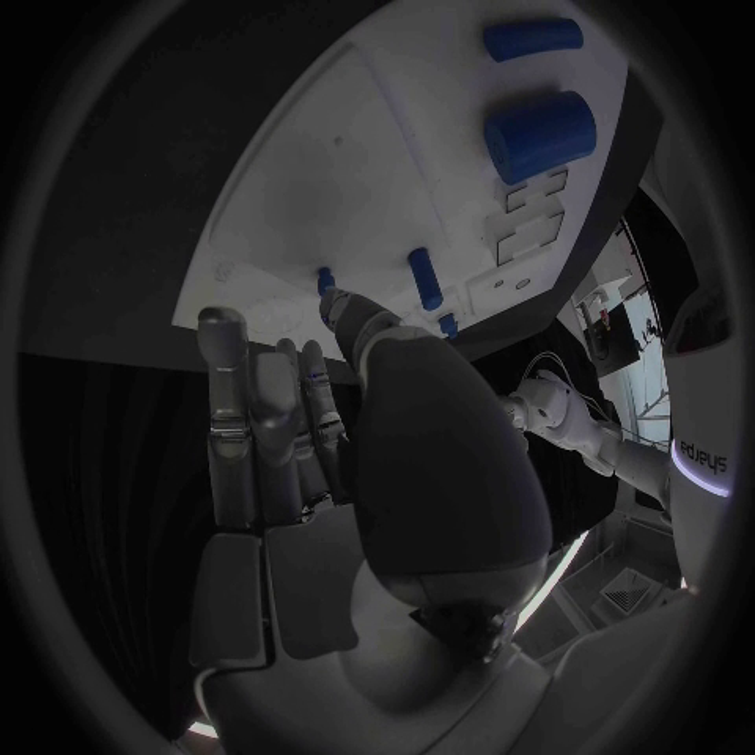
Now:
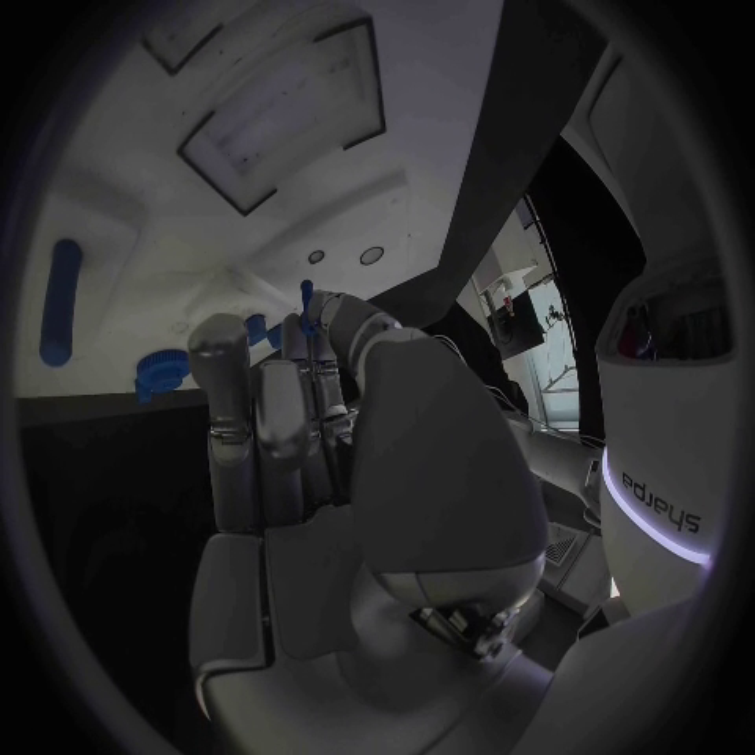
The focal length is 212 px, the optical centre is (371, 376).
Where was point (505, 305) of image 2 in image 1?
[601, 319]
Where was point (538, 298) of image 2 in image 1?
[634, 311]
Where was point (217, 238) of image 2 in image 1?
[465, 267]
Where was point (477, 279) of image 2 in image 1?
[576, 294]
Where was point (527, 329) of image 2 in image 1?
[623, 345]
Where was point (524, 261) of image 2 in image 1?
[619, 271]
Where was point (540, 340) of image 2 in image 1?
[635, 357]
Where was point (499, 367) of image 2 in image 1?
[595, 384]
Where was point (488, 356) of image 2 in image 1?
[585, 372]
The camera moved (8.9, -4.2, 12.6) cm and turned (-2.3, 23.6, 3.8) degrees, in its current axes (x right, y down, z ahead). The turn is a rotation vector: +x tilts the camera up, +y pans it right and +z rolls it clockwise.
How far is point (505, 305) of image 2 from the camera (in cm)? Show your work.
Same point in image 1: (601, 319)
Lens distortion: too large to triangulate
Depth ≈ 143.7 cm
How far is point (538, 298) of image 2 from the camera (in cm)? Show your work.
Same point in image 1: (634, 311)
Lens distortion: too large to triangulate
Depth ≈ 220.8 cm
